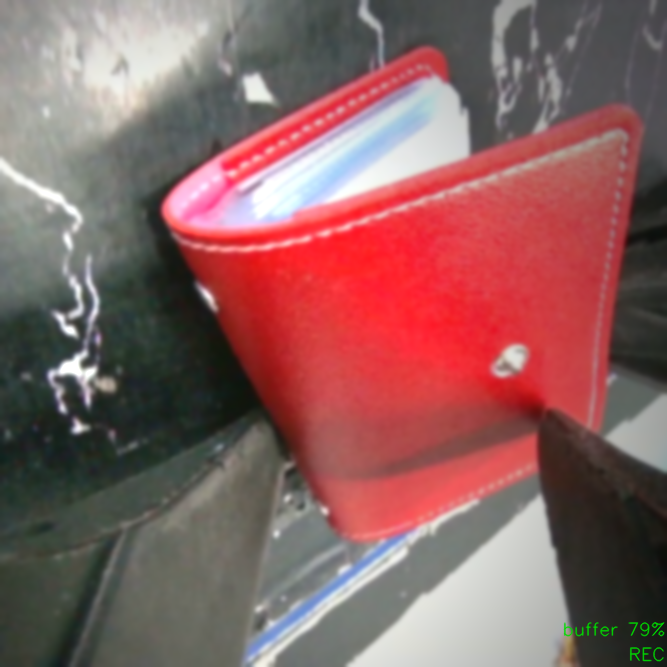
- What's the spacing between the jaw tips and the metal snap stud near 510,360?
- 3.4 centimetres
